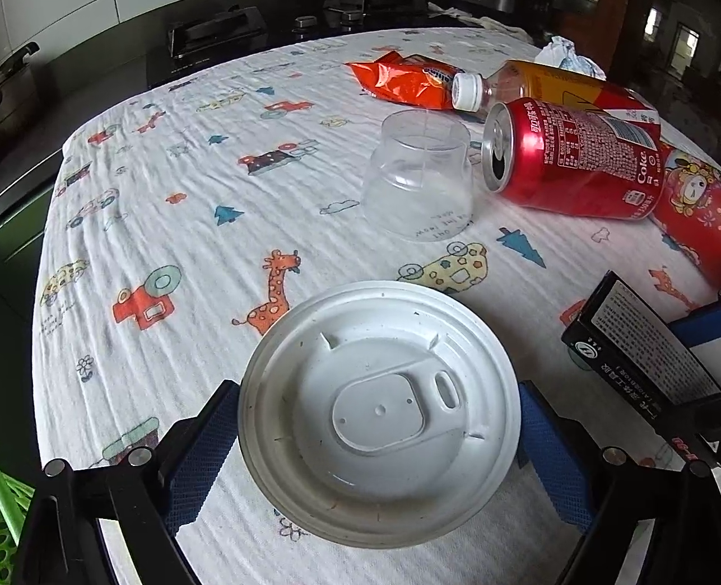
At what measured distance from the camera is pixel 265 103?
27.8 centimetres

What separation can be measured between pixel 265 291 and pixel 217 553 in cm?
11.5

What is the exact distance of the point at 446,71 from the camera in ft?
0.804

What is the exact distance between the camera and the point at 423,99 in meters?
0.248

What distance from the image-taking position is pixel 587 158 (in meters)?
0.139

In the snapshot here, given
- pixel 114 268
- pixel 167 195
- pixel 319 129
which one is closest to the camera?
pixel 114 268

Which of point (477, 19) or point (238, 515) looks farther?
point (477, 19)

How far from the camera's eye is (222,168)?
0.214 m

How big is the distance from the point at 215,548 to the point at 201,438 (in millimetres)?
54

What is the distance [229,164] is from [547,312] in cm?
21.6

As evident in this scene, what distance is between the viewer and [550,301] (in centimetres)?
15.0

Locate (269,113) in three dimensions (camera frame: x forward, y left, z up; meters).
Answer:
(0.262, 0.080, 0.153)

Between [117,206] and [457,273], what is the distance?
9.16 inches

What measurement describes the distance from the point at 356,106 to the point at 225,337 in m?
0.223

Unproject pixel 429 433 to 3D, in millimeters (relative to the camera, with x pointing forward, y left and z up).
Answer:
(109, -23, -48)

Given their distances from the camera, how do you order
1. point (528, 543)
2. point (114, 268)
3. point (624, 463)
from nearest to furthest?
point (624, 463) < point (528, 543) < point (114, 268)

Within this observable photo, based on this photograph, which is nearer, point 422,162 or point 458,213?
point 422,162

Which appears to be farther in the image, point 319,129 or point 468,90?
point 319,129

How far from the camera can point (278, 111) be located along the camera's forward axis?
10.36 inches

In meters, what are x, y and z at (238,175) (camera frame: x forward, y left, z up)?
(0.208, 0.081, 0.076)

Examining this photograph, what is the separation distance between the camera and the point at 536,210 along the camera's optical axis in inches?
7.38

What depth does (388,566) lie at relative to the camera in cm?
9.0

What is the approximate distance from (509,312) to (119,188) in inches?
11.02
